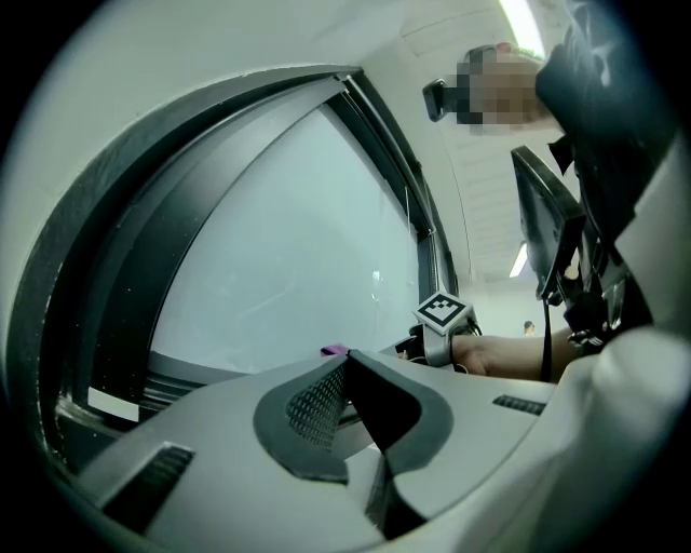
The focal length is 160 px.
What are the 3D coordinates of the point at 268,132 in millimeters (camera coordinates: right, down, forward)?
(-125, -226, 191)

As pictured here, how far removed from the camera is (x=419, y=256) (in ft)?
2.734

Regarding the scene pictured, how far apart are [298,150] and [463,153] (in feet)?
6.661

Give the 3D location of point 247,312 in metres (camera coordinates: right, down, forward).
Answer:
(-0.122, 0.045, 0.179)

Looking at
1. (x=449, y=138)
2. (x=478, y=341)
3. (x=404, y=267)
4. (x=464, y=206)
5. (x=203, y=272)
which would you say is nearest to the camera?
(x=203, y=272)

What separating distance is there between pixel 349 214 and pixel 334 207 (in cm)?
5.6

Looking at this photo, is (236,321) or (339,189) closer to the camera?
(236,321)

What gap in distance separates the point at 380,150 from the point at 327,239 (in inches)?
18.56

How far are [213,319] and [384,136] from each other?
27.28 inches

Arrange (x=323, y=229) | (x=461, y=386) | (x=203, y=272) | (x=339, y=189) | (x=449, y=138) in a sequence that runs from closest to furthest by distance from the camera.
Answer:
(x=461, y=386)
(x=203, y=272)
(x=323, y=229)
(x=339, y=189)
(x=449, y=138)

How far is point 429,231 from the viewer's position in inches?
34.20

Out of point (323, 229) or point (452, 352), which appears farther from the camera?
point (323, 229)

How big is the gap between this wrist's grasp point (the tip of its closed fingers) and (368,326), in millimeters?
289

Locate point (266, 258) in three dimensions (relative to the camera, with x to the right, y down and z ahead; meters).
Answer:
(-0.113, -0.024, 0.211)

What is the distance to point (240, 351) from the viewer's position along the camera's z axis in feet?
0.525

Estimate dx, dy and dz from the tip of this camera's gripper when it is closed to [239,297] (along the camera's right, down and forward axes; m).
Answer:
(-0.138, -0.028, 0.064)

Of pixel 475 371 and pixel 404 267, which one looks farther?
pixel 404 267

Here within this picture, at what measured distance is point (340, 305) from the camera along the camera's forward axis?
31.7cm

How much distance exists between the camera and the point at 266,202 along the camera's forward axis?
21.9 centimetres

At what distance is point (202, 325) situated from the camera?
13.4cm

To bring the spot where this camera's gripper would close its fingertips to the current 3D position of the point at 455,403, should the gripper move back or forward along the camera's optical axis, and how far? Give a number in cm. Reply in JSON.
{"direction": "back", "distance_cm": 6.3}

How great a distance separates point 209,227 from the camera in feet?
0.505

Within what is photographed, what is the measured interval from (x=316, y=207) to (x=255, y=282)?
0.189 m

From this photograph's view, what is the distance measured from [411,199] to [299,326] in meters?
0.746

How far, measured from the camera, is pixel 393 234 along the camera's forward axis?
0.608 metres

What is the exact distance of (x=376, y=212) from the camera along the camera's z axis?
52.0 centimetres

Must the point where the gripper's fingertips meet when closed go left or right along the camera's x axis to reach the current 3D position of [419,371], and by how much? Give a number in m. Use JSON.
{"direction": "right", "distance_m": 0.031}
